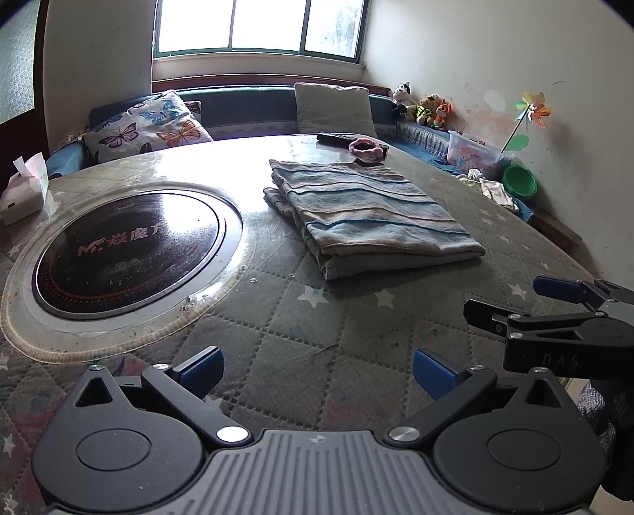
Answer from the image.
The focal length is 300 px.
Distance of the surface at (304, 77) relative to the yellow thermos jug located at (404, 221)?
The camera can't see the yellow thermos jug from here.
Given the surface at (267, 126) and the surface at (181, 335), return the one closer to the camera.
The surface at (181, 335).
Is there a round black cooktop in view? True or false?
True.
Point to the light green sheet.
I'd need a view that shows the light green sheet, and this one doesn't.
